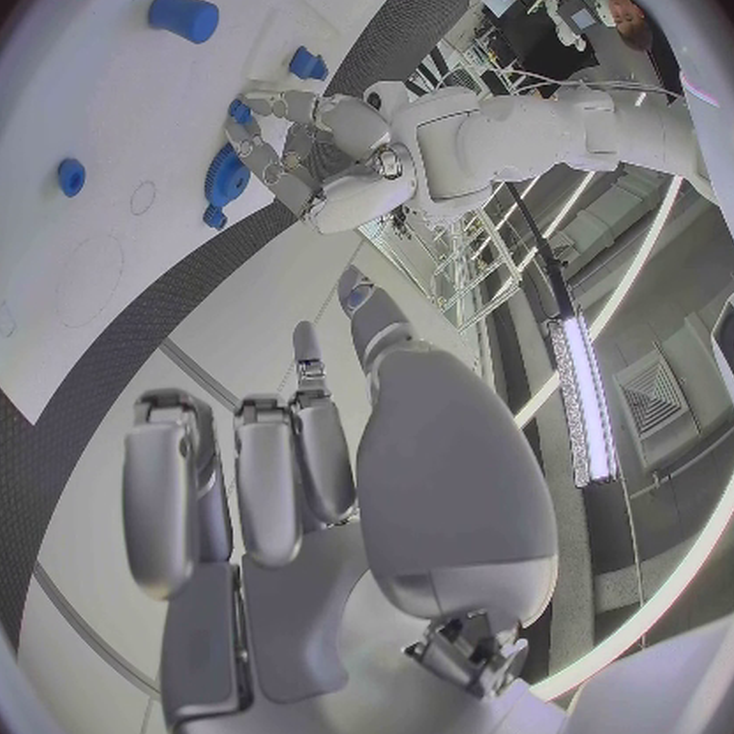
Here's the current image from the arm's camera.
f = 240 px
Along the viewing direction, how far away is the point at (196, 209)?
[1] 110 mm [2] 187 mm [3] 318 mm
2
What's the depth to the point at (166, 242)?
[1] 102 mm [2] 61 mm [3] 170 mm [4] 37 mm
3
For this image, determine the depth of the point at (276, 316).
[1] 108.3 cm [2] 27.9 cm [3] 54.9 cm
1
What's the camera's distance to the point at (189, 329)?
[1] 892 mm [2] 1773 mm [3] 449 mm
1
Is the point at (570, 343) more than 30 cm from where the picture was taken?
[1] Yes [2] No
1
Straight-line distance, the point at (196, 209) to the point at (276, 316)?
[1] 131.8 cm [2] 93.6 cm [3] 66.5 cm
2
